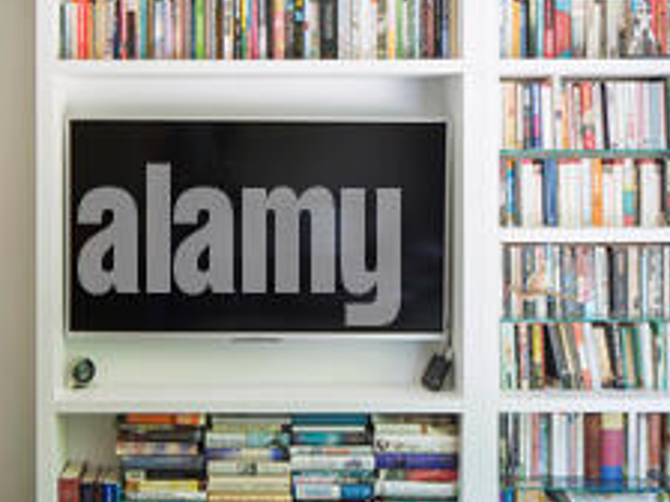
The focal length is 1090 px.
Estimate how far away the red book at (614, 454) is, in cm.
336.7
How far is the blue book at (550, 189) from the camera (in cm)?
333.8
